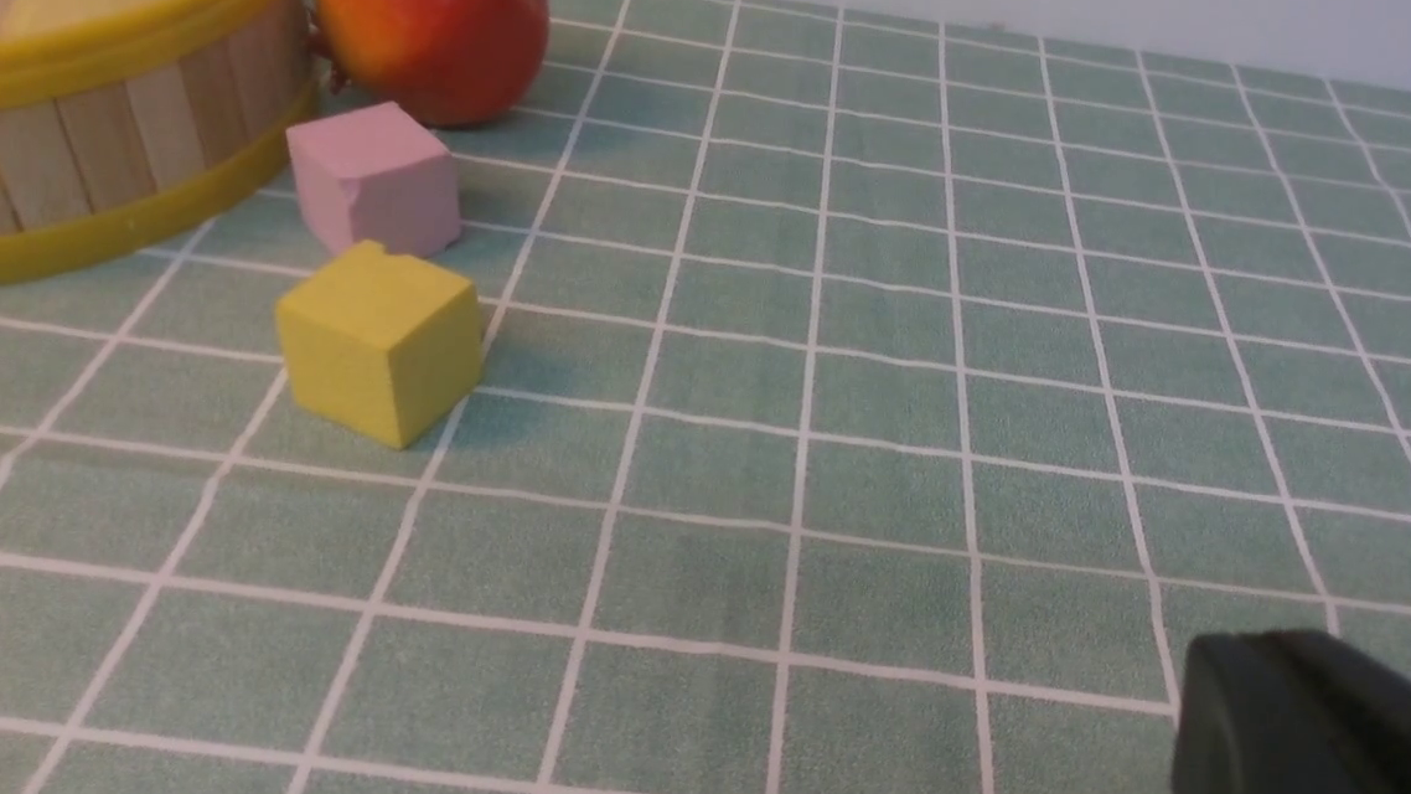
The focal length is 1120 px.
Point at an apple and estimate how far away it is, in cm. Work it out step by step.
Location: (437, 42)
Edge pixels: (320, 53), (544, 53)
Apparent size = 544 - 320 = 224 px
Real size: about 7.4 cm
Distance = focal length * real size / apparent size = 1120 * 7.4 / 224 = 37.0 cm
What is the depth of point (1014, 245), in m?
0.410
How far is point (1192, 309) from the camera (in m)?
0.394
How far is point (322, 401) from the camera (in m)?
0.296
